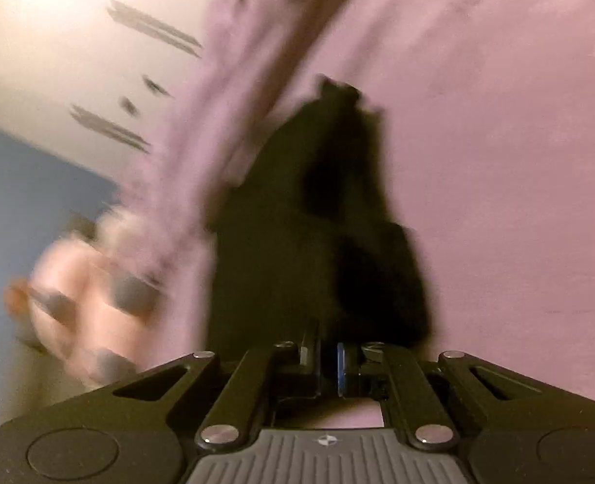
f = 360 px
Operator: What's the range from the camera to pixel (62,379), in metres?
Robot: Around 1.333 metres.
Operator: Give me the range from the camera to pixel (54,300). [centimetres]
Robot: That's 78.9 centimetres.
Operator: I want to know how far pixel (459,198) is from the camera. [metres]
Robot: It's 0.146 metres away.
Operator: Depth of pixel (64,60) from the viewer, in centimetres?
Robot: It's about 179.6 centimetres away.
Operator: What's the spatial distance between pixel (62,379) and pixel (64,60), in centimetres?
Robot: I'd say 190.6 centimetres.
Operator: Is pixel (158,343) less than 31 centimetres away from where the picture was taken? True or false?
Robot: False
